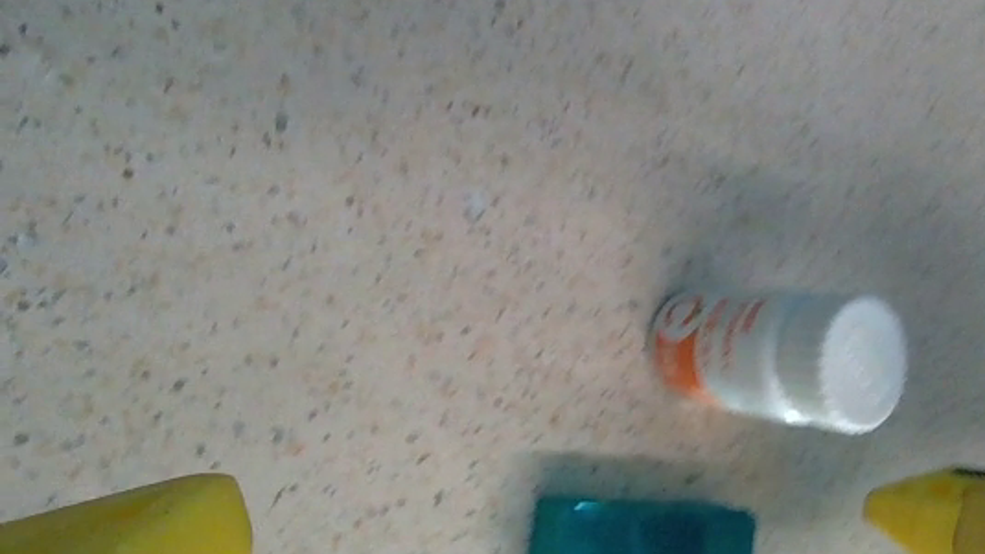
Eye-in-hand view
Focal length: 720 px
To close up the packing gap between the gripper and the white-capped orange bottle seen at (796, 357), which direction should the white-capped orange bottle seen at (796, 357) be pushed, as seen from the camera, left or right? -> Left
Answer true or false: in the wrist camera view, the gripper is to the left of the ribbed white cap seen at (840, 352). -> True
